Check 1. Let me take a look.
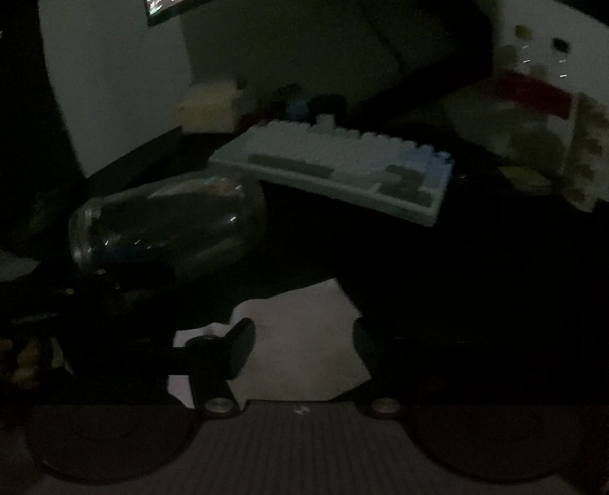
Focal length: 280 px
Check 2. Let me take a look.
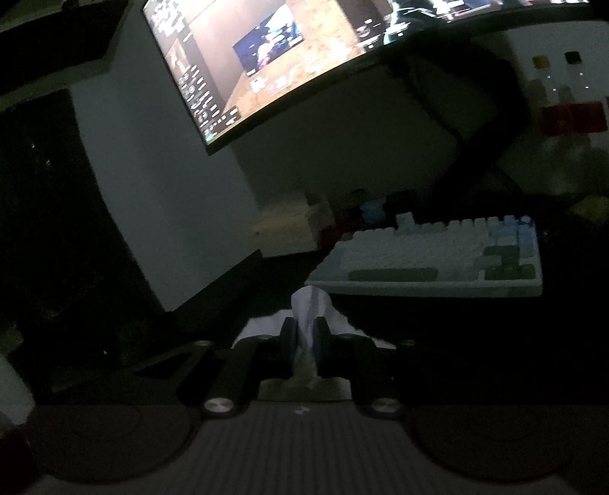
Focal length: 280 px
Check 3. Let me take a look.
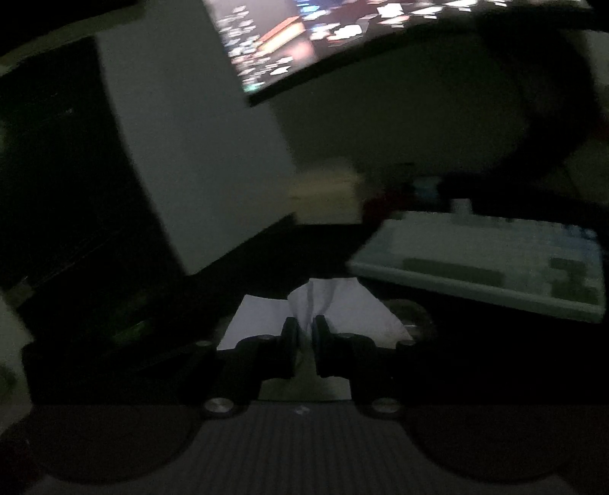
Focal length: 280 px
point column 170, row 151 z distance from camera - 110.7 centimeters
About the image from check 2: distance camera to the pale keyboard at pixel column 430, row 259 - 31.2 centimeters
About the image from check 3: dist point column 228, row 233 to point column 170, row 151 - 46.8 centimeters
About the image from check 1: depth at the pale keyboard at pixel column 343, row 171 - 30.3 centimeters
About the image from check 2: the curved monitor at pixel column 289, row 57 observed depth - 27.6 centimeters
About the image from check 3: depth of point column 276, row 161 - 78.3 centimeters
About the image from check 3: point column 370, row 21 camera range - 19.9 centimeters
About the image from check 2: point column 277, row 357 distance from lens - 8.3 centimeters
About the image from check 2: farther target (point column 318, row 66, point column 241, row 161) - point column 241, row 161
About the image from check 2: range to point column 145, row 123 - 91.8 centimeters
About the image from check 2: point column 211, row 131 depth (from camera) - 41.2 centimeters
